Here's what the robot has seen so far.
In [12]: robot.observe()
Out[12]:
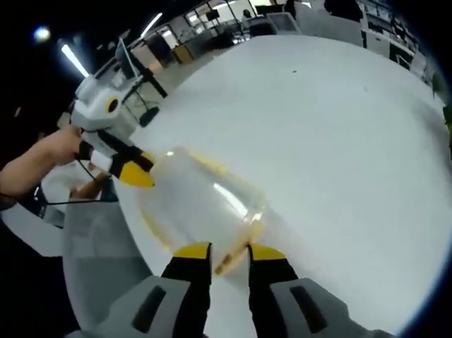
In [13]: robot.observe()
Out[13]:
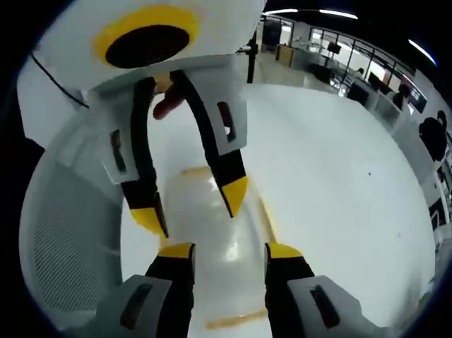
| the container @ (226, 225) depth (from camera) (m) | 0.215 |
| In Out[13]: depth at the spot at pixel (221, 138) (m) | 0.097 |
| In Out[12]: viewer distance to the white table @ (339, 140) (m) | 0.197 |
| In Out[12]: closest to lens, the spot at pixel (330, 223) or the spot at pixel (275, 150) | spot at pixel (330, 223) |
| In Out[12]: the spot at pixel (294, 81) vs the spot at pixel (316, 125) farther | spot at pixel (294, 81) |
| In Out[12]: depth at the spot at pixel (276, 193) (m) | 0.203 |
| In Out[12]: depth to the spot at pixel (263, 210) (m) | 0.199 |
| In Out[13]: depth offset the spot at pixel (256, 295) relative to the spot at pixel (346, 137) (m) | -0.215 |
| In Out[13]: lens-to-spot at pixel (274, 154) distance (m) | 0.301 |
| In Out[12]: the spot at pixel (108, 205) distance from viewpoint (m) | 0.325 |
